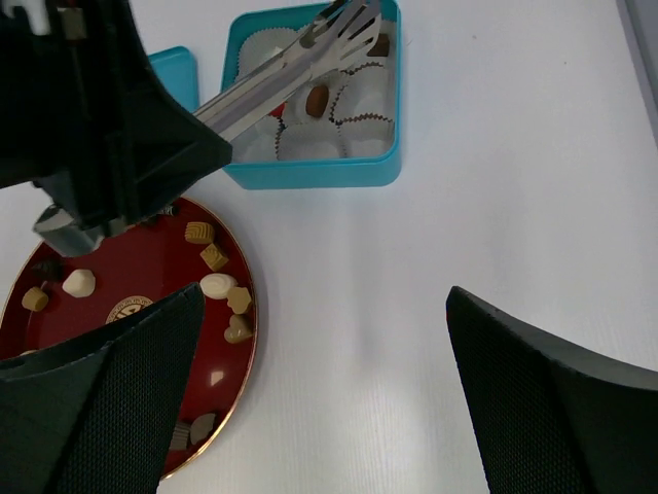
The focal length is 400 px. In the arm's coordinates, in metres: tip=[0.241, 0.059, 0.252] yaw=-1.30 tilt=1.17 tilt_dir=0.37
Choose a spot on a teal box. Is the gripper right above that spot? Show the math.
Teal box: pixel (373, 170)
Going straight down, the gripper lands at: (387, 337)
Error right in the picture ≈ -0.004 m
Error up in the picture ≈ 0.151 m
Picture right, in the arm's axes = (cos(yaw), sin(yaw)) = (cos(-1.30), sin(-1.30)) = (0.267, -0.964)
Picture up, in the arm's axes = (-sin(yaw), cos(yaw)) = (0.964, 0.267)
Move = error right × picture right + error up × picture up = -0.004 × (0.267, -0.964) + 0.151 × (0.964, 0.267) = (0.144, 0.044) m
New position = tip + move = (0.241, 0.059) + (0.144, 0.044) = (0.385, 0.103) m
Distance to move = √(0.144² + 0.044²) = 0.151 m
Lined up (within 0.02 m)? 0.151 ≥ 0.02, so no
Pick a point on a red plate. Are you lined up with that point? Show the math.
Red plate: pixel (142, 265)
Going straight down, the gripper lands at: (387, 337)
Error right in the picture ≈ -0.267 m
Error up in the picture ≈ 0.079 m
Picture right, in the arm's axes = (cos(yaw), sin(yaw)) = (cos(-1.30), sin(-1.30)) = (0.267, -0.964)
Picture up, in the arm's axes = (-sin(yaw), cos(yaw)) = (0.964, 0.267)
Move = error right × picture right + error up × picture up = -0.267 × (0.267, -0.964) + 0.079 × (0.964, 0.267) = (0.005, 0.278) m
New position = tip + move = (0.241, 0.059) + (0.005, 0.278) = (0.246, 0.337) m
Distance to move = √(0.005² + 0.278²) = 0.278 m
Lined up (within 0.02 m)? 0.278 ≥ 0.02, so no
